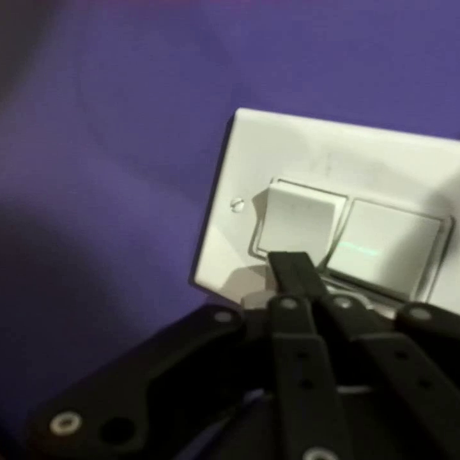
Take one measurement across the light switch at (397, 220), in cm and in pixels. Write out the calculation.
Physical size ≈ 5.2 cm
Opposite edges: (387, 296), (410, 134)
Size in the image = √((410 - 387)² + (296 - 134)²) = 164 px
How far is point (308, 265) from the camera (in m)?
0.155
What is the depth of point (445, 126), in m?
0.146
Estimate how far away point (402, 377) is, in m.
0.091
